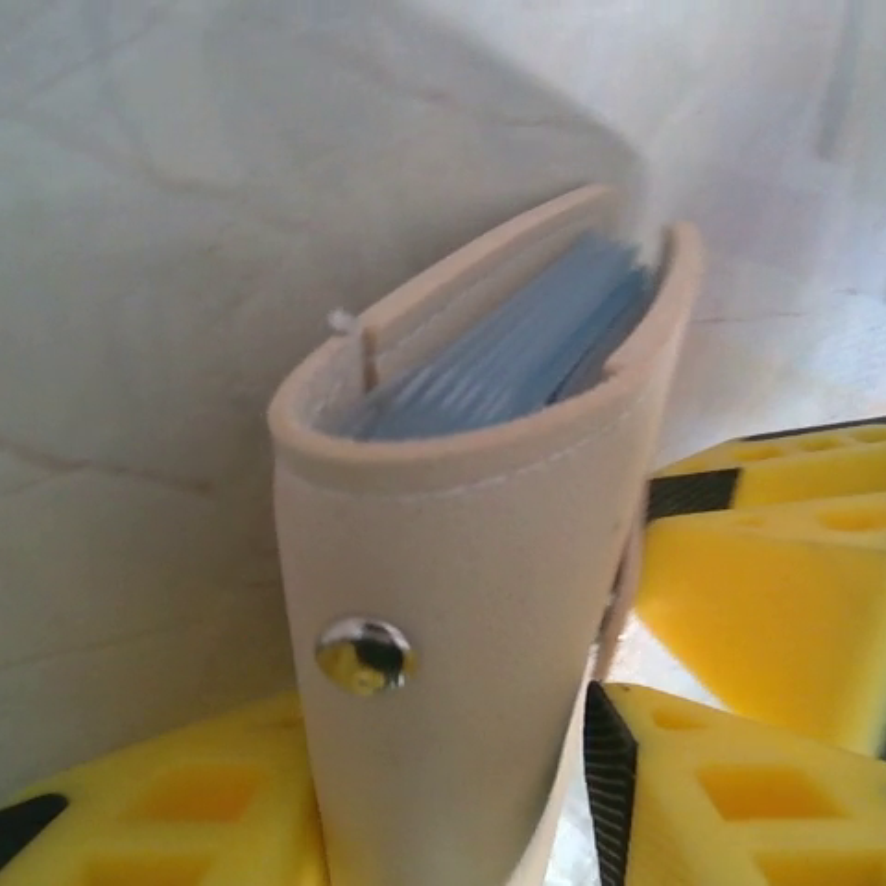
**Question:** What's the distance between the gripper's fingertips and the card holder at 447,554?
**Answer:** The gap is 0.053 metres.

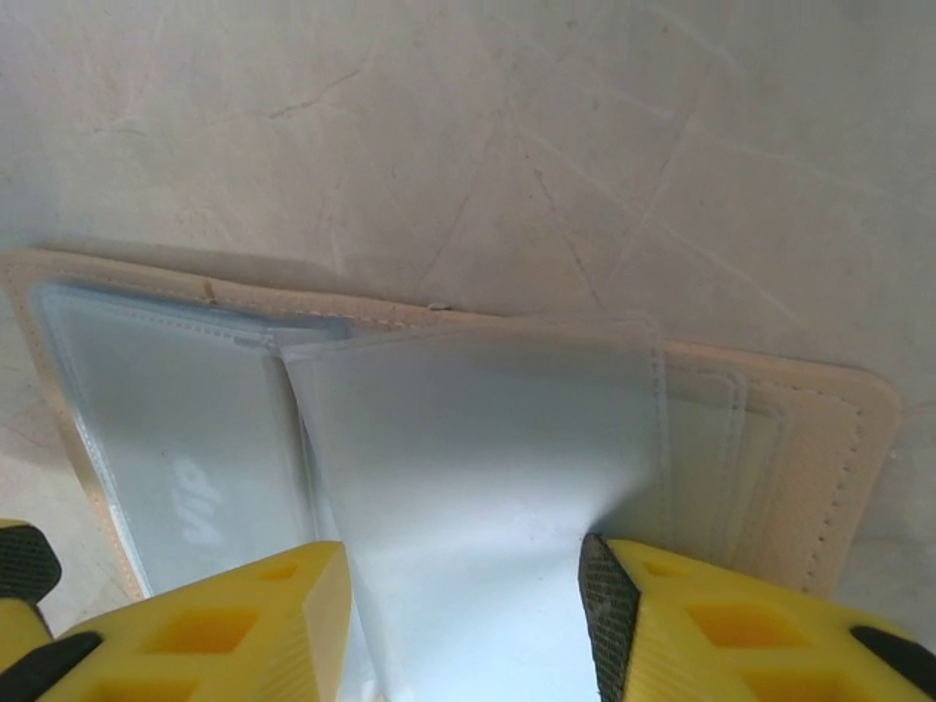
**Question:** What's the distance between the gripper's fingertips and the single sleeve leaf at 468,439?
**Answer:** The gap is 0.021 metres.

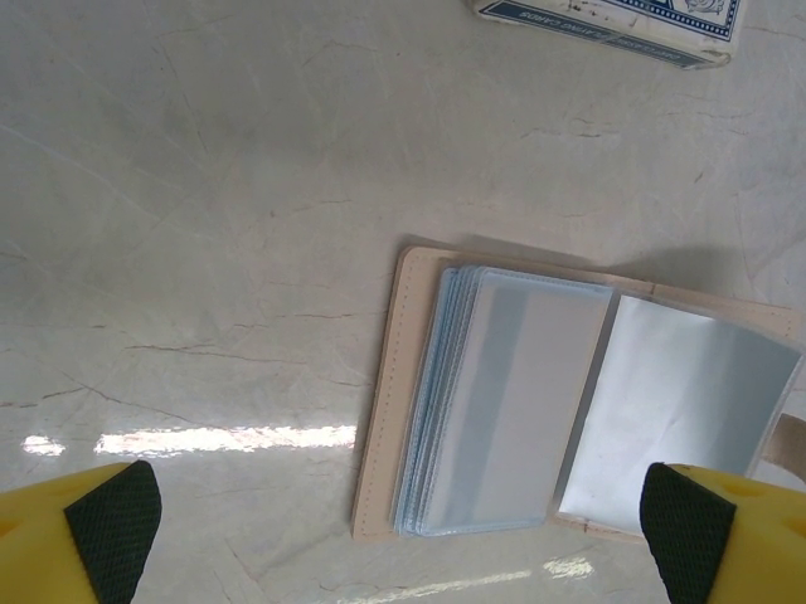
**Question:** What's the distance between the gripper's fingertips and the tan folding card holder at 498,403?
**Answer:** The gap is 0.084 metres.

